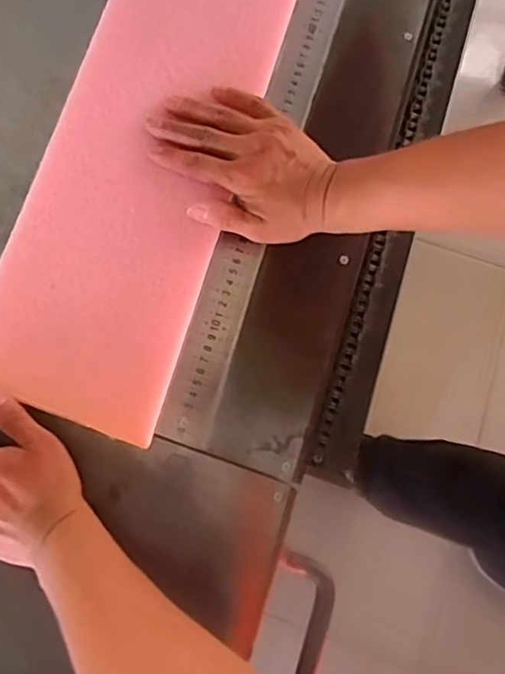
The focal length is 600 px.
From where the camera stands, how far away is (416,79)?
0.565 m

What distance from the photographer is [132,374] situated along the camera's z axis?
48.1 centimetres

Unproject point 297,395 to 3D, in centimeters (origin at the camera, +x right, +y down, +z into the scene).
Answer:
(3.4, 4.5, 52.1)

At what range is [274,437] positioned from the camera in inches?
20.16

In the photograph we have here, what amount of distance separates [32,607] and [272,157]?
398mm

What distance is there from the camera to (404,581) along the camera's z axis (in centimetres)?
130.0

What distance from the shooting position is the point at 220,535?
1.637 ft

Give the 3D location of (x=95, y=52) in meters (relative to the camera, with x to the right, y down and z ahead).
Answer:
(-0.139, -0.251, 0.490)

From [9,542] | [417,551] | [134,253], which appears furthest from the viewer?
[417,551]

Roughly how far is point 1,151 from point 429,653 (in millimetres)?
1192

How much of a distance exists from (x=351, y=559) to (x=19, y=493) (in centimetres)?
99.2

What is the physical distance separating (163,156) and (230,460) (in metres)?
0.257

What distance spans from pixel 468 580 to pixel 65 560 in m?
1.081

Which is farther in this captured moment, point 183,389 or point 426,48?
point 426,48

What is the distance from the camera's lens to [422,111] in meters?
0.567

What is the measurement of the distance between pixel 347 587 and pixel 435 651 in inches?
7.17

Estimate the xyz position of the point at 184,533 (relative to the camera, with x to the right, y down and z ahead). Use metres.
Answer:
(-0.057, 0.150, 0.495)

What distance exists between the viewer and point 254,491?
0.509m

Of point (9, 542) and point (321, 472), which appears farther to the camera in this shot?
point (321, 472)

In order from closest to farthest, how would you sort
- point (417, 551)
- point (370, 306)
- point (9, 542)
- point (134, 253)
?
point (9, 542) < point (134, 253) < point (370, 306) < point (417, 551)

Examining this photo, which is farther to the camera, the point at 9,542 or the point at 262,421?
the point at 262,421

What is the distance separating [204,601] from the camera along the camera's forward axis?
482 millimetres

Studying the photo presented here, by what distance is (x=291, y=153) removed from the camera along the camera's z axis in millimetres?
486
